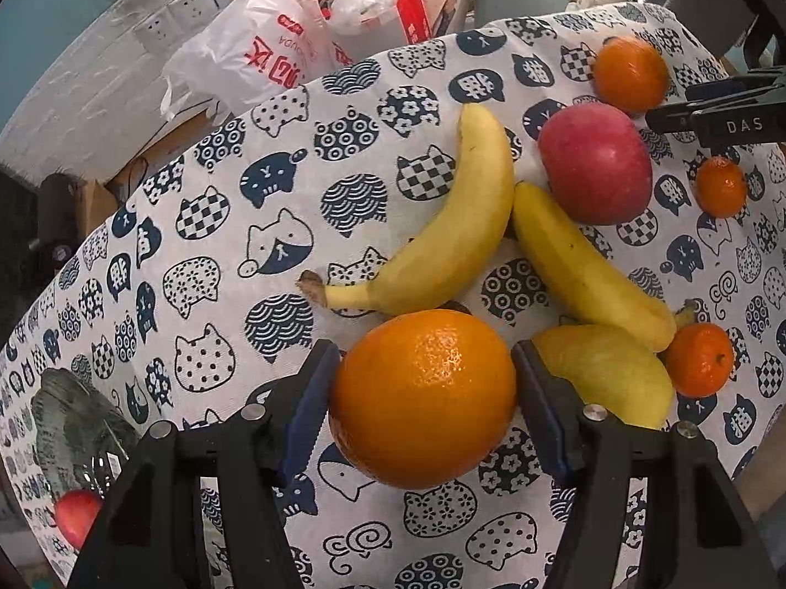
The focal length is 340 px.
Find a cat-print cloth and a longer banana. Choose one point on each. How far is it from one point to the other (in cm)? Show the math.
Cat-print cloth: pixel (180, 309), depth: about 16.3 cm
Longer banana: pixel (437, 265), depth: about 16.6 cm
Offset in the image plane: about 15.5 cm
Depth offset = 16.6 - 16.3 = 0.3 cm
Straight-line distance = sqrt(offset in the image plane^2 + depth offset^2) = sqrt(15.5^2 + 0.3^2) = 15.5 cm
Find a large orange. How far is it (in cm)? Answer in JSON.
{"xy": [422, 401], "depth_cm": 8.6}
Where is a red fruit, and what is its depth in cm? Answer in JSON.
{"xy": [593, 153], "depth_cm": 15.4}
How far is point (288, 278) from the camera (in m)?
0.183
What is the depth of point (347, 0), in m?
0.413
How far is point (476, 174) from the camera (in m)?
0.176
